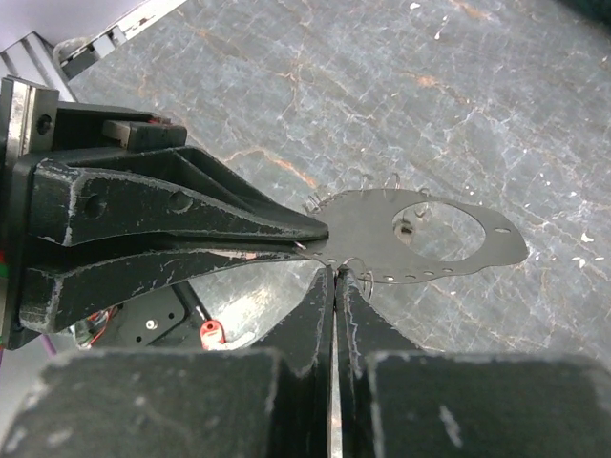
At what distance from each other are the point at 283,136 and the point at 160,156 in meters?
0.294

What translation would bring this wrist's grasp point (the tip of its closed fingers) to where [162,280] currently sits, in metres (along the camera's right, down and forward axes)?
(-0.065, 0.002, 0.011)

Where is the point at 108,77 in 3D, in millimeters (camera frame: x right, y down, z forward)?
(-233, -180, 510)

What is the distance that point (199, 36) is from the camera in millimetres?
500

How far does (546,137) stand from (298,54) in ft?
0.937

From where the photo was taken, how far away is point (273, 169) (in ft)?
1.478

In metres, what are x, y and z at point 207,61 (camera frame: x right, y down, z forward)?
(-0.113, -0.195, 0.492)

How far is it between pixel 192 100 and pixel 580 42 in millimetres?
434

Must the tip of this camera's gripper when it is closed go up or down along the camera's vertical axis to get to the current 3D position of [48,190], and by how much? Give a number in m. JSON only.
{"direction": "up", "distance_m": 0.028}

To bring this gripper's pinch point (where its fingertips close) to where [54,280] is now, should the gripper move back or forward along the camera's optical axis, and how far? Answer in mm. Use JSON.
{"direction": "back", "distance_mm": 26}

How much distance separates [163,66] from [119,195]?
42.6cm

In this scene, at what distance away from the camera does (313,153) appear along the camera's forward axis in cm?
44.6

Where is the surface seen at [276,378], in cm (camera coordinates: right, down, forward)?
(-0.2, 1.2, 3.4)

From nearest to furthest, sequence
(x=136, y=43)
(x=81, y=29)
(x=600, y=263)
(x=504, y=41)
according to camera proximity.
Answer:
(x=600, y=263) → (x=504, y=41) → (x=136, y=43) → (x=81, y=29)

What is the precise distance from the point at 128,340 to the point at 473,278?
1.151ft

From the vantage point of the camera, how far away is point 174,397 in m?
0.032

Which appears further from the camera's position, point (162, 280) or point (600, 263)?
point (600, 263)

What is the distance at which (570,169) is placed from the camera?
0.396 m

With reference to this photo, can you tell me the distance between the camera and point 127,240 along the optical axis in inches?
5.84

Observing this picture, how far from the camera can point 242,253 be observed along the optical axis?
0.177 m

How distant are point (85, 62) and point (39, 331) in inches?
20.20

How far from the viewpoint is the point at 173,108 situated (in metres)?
0.486

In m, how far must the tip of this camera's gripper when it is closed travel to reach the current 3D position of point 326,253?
0.048

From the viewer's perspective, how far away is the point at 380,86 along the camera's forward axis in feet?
1.472

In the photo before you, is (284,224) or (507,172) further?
(507,172)

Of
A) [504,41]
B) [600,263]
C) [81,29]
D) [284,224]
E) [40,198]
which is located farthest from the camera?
[81,29]

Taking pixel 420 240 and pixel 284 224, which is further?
pixel 420 240
